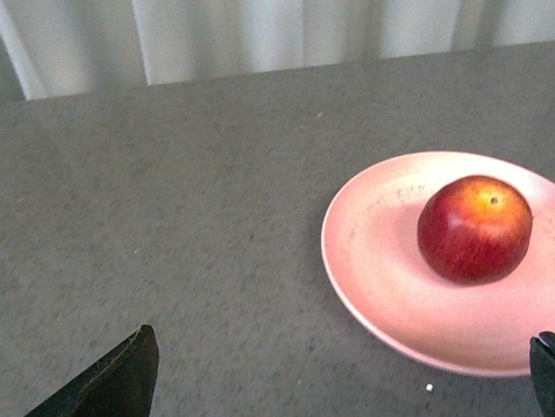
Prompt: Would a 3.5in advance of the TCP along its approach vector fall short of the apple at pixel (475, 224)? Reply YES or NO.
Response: YES

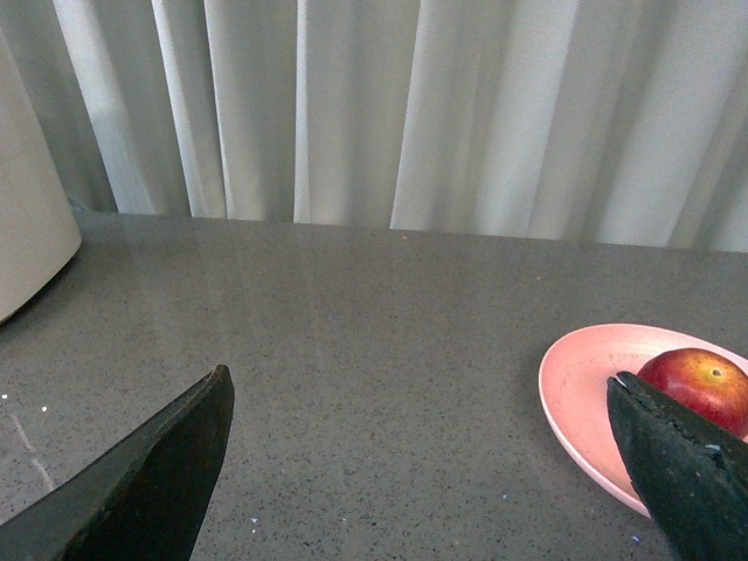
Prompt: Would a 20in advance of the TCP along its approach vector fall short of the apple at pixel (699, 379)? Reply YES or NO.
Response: NO

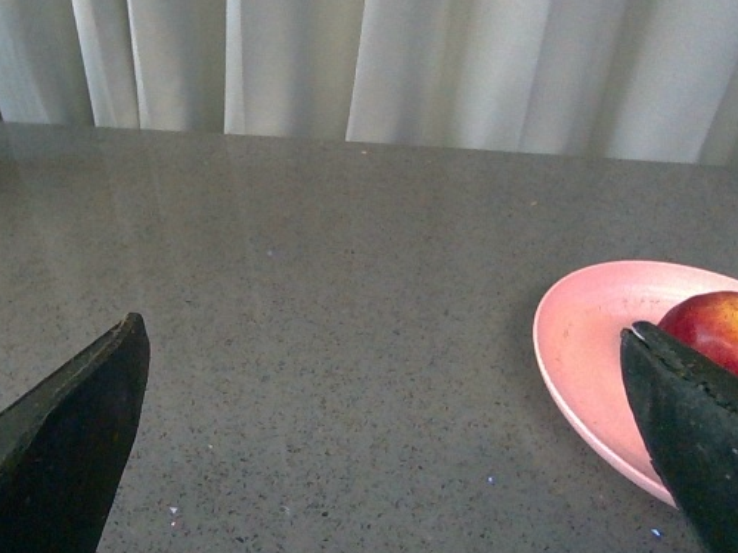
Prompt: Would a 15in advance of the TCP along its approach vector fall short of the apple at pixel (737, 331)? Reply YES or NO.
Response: NO

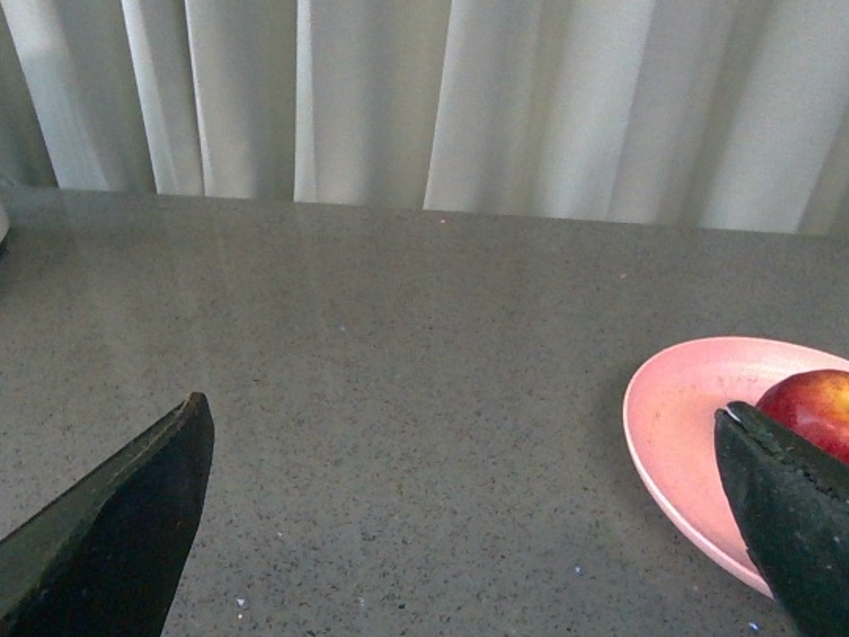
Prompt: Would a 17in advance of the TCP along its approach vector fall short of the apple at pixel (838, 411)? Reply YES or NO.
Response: NO

